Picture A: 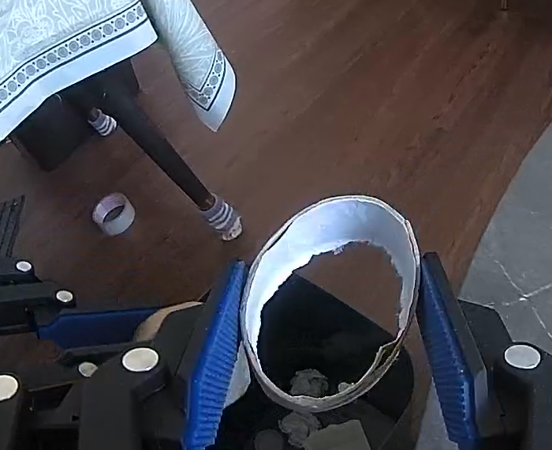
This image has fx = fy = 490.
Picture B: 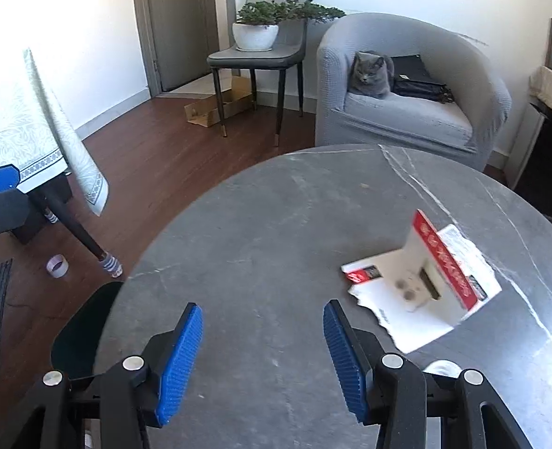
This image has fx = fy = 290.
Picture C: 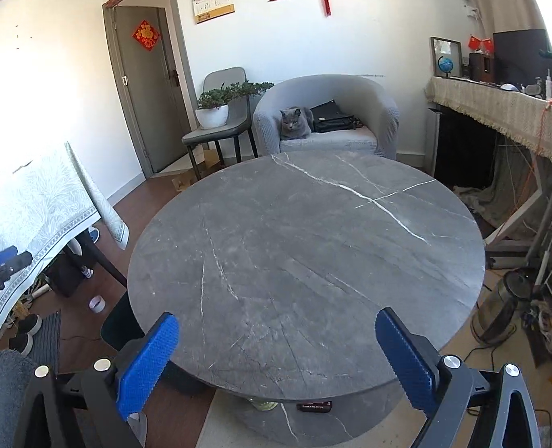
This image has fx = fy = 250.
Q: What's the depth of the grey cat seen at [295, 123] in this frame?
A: 1.092 m, roughly.
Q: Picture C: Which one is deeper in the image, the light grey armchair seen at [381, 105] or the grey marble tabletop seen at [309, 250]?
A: The light grey armchair is deeper.
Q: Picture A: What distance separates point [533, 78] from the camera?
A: 0.902 m or so.
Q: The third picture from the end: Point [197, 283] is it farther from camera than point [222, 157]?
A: No
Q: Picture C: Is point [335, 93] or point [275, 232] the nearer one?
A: Closer: point [275, 232]
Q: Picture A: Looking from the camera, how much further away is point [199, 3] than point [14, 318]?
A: Point [199, 3] is farther by 1.378 m.
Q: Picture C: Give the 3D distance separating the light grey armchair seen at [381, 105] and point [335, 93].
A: I'd say 0.509 m.
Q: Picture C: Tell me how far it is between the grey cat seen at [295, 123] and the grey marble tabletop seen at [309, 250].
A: They're about 0.977 m apart.
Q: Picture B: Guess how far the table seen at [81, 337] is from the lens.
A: 0.426 m.
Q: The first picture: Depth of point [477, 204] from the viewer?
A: Around 0.768 m.
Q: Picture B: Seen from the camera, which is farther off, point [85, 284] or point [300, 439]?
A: Point [85, 284] is deeper.
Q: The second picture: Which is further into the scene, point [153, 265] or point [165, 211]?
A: point [165, 211]
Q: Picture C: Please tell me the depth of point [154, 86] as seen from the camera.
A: I'd say 2.168 m.
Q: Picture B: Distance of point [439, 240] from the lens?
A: I'd estimate 0.158 m.
